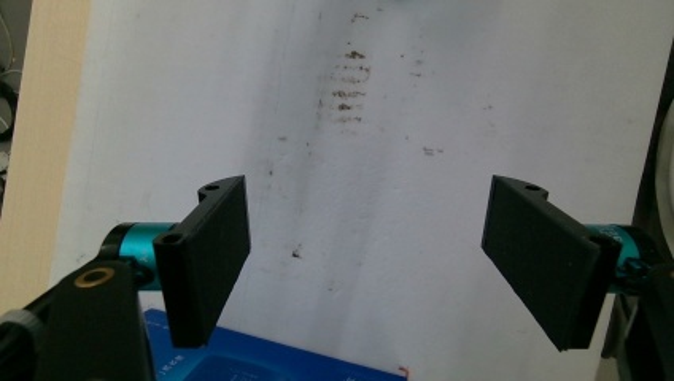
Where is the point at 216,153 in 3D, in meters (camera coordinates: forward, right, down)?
(0.313, -0.108, -0.033)

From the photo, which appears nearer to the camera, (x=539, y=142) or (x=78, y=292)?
(x=78, y=292)

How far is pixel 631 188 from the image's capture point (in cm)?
26.4

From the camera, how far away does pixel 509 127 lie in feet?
0.91

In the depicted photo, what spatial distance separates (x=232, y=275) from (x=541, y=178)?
265mm

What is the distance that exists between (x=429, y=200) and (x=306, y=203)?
0.10 metres

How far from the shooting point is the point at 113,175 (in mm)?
329

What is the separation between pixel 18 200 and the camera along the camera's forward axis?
1.193 feet

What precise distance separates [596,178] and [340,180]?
202mm

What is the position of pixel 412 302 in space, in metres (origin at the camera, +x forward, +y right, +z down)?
(0.288, 0.065, 0.095)

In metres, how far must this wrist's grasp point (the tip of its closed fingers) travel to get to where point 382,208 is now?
0.18

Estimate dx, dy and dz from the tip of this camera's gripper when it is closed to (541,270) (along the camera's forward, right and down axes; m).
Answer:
(-0.029, 0.039, 0.013)

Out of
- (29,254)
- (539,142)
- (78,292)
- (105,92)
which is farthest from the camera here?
(29,254)

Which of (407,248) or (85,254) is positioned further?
(85,254)

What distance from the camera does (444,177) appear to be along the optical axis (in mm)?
284

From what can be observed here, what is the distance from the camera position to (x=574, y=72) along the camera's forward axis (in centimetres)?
27.0

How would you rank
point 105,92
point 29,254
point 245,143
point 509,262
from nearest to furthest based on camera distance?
1. point 509,262
2. point 245,143
3. point 105,92
4. point 29,254

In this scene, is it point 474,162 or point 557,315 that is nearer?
point 557,315

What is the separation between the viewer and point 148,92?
323 mm

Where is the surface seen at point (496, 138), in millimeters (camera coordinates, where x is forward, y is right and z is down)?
(278, 131, -41)

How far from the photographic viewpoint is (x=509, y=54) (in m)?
0.28

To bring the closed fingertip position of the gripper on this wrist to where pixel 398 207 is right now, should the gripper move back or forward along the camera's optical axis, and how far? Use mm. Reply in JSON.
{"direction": "forward", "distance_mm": 177}

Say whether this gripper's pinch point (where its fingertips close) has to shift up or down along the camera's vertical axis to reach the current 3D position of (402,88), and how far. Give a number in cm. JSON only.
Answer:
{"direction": "up", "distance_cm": 9.2}

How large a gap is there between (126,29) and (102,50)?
0.03m

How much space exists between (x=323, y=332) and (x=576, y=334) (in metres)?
0.25

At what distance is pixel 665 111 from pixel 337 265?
304mm

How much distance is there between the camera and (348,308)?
0.30 metres
